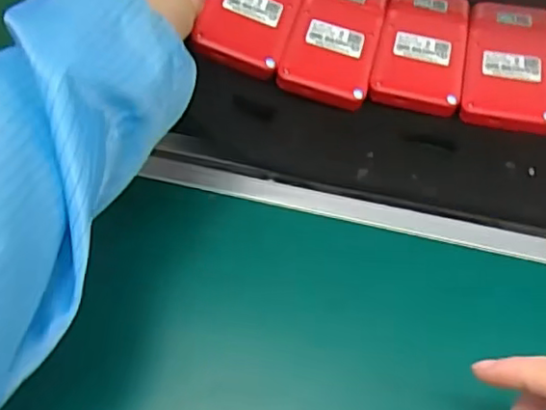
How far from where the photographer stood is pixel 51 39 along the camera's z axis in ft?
1.01

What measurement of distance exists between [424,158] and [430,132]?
0.066ft

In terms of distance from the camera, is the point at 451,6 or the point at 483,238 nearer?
the point at 483,238

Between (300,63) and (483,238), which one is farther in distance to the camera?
(300,63)

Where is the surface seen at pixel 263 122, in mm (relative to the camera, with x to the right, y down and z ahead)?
(-6, -56, 426)

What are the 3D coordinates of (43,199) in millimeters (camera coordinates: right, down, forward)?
(-98, -2, 275)

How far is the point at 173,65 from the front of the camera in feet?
1.10

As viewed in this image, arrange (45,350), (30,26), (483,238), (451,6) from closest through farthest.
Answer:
1. (45,350)
2. (30,26)
3. (483,238)
4. (451,6)

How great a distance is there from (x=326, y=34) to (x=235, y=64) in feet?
0.24

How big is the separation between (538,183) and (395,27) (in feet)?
0.51

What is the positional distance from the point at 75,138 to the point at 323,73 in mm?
194

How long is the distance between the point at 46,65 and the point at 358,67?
0.707ft

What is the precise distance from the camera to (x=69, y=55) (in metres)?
0.30

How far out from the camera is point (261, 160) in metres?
0.42

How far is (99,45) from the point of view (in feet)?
1.02

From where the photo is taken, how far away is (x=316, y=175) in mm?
426

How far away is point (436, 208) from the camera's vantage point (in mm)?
403

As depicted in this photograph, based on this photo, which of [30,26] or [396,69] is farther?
[396,69]

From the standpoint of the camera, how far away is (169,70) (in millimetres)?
335

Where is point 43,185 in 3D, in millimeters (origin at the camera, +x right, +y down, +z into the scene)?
(-98, -8, 276)

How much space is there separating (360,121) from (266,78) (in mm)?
70

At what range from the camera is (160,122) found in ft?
1.13

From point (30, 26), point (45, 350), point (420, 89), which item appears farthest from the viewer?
point (420, 89)
